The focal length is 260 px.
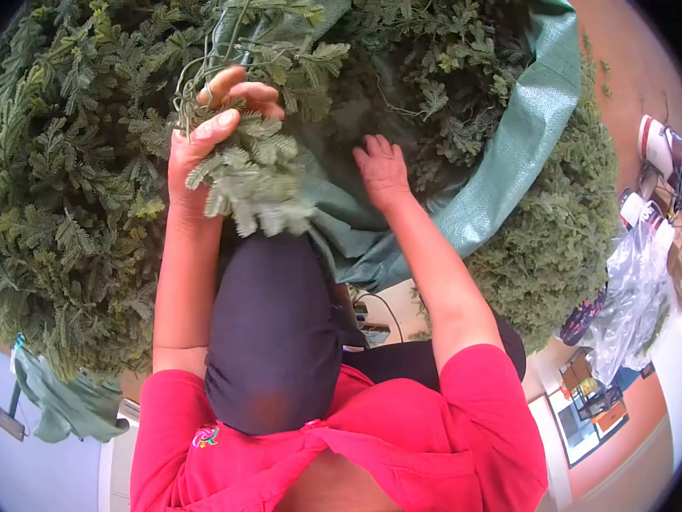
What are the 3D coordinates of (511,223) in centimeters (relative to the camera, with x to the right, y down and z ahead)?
(39.3, -8.0, 50.6)

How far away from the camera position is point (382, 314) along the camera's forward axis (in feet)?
3.094

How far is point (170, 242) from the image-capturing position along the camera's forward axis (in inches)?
8.98

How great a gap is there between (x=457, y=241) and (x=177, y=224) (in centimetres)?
41.1

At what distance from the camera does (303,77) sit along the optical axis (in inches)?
8.96

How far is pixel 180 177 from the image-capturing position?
181mm

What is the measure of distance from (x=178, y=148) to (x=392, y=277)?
1.389ft

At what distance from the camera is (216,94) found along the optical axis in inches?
5.98

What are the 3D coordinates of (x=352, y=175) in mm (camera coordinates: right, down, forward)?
(23, -161, 509)

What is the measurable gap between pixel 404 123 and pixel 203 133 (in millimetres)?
425

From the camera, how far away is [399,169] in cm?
42.0

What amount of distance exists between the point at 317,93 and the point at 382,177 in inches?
7.88

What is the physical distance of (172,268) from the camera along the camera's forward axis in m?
0.230

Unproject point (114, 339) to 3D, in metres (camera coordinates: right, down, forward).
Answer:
(-0.377, 0.134, 0.297)

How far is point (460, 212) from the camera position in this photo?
423 millimetres

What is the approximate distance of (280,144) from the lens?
184mm
